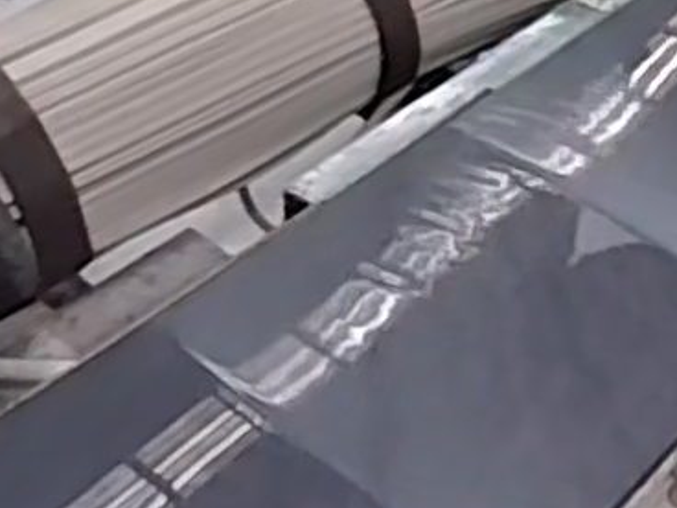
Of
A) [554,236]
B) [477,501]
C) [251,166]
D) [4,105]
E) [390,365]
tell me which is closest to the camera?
[477,501]

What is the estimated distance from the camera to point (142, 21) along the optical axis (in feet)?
3.90

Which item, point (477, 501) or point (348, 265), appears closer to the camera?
point (477, 501)

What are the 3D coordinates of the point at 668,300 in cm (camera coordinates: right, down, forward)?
(22.6, 3.2, 86.8)

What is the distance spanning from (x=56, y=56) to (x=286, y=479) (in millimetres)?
546

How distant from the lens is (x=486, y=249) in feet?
3.03

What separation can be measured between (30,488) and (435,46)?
672 millimetres

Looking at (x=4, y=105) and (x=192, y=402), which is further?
(x=4, y=105)

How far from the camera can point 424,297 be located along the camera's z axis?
88.6 centimetres

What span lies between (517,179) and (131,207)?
379mm

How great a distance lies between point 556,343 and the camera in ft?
2.79

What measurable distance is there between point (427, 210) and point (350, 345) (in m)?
0.14

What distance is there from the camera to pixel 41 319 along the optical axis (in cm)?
119.9

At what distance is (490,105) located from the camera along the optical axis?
1.03 meters

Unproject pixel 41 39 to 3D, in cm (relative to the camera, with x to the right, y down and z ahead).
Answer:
(-27.3, -19.7, 117.5)

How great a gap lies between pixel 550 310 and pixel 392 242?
0.13m

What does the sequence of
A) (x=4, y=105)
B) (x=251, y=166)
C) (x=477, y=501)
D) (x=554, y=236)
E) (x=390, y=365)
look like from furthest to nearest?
(x=251, y=166) → (x=4, y=105) → (x=554, y=236) → (x=390, y=365) → (x=477, y=501)

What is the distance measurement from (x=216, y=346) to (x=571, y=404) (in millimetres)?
231

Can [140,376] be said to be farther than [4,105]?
No

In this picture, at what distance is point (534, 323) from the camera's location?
34.12 inches

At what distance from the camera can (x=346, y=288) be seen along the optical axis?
886 mm

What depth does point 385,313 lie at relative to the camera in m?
0.87

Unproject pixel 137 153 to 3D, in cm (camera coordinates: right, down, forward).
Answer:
(-17.9, -8.9, 113.8)
